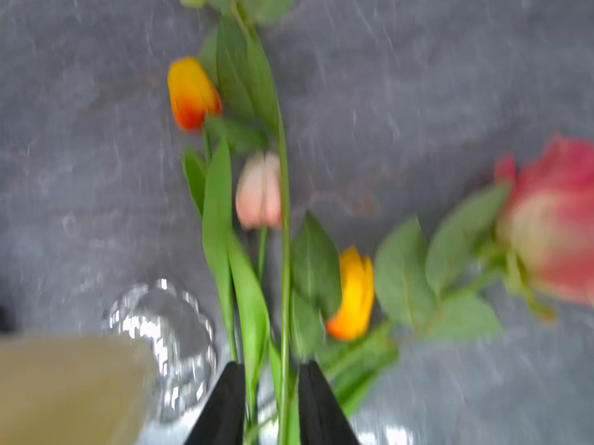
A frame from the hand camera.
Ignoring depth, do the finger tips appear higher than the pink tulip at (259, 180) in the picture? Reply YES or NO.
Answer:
NO
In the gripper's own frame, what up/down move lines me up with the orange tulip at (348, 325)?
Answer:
Down by 0.030 meters
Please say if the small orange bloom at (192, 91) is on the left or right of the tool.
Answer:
Left
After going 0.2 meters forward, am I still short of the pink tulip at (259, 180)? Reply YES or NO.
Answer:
NO
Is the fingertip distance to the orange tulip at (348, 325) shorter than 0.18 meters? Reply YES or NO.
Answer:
YES
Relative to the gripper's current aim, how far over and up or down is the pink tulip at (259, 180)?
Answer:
Left by 0.007 meters, up by 0.033 meters
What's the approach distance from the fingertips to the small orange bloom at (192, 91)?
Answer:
0.130 meters
